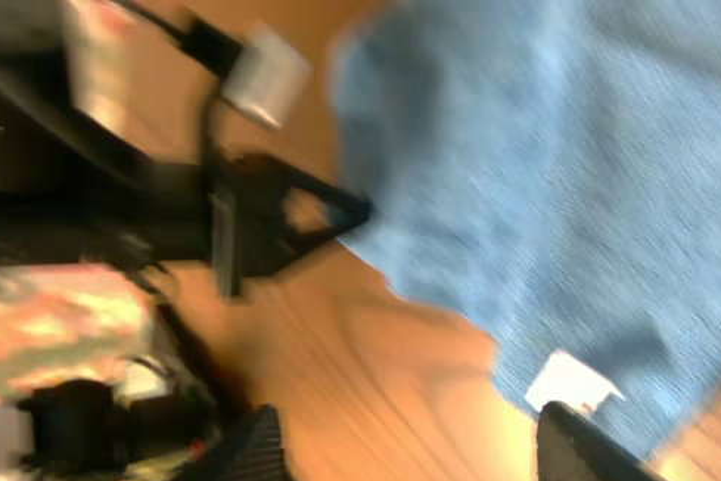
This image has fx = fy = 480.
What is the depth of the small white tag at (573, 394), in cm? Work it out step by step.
Physical span ≈ 2.9 cm
Endpoints: (538, 373), (596, 409)
Apparent span = √((596 − 538)² + (409 − 373)²) = 68 px
Distance = focal length × physical span ÷ apparent span = 480 × 2.9 ÷ 68 = 20.5 cm
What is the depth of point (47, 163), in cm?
18.5
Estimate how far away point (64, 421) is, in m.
0.388
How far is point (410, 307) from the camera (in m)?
0.290
